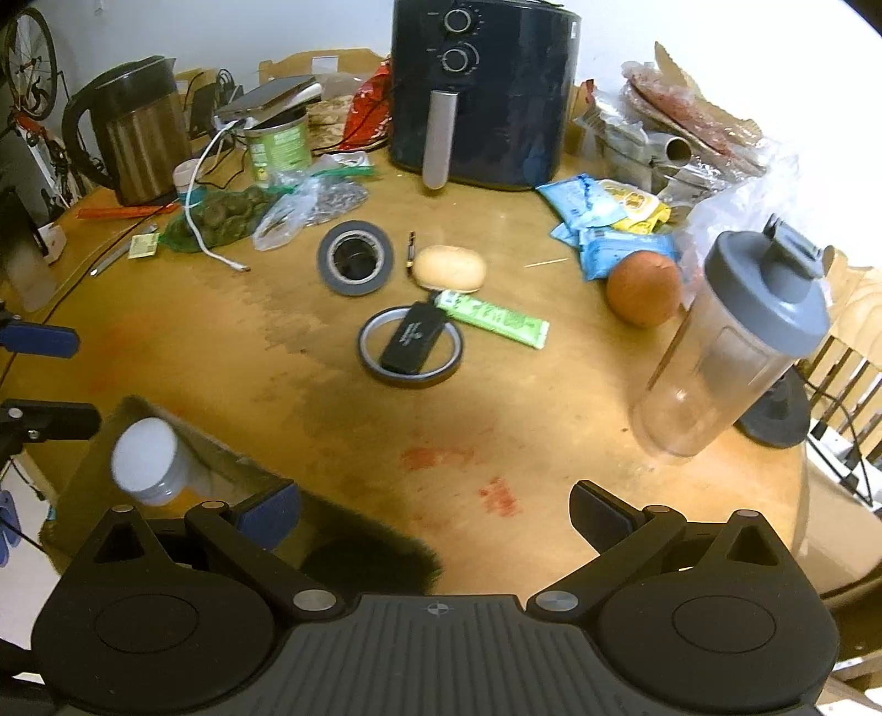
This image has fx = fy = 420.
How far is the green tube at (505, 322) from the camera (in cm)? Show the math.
Real span ≈ 10.3 cm
Opposite edges: (436, 299), (546, 336)
Span in the image = √((546 − 436)² + (336 − 299)²) = 116 px
Depth = focal length × real span / span in the image = 420 × 10.3 / 116 = 37.3 cm
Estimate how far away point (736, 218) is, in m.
0.317
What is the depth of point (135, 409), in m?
0.230
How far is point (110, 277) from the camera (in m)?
0.423
